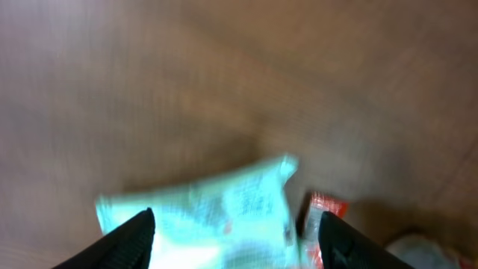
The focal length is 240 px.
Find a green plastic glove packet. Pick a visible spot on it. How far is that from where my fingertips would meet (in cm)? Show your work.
Where the fingertips would meet: pixel (236, 222), depth ≈ 9.5 cm
Green plastic glove packet: pixel (226, 228), depth ≈ 17.3 cm
Ahead = object depth - fingertip depth = 17.3 - 9.5 = 7.8 cm
Right of the fingertips ≈ -0.7 cm
Down from the fingertips ≈ 3.3 cm
Straight-line distance = √(ahead² + right² + down²) = √(7.8² + (-0.7)² + 3.3²) = 8.5 cm
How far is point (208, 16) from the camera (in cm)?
14.5
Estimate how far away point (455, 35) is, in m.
0.164
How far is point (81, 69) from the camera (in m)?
0.144
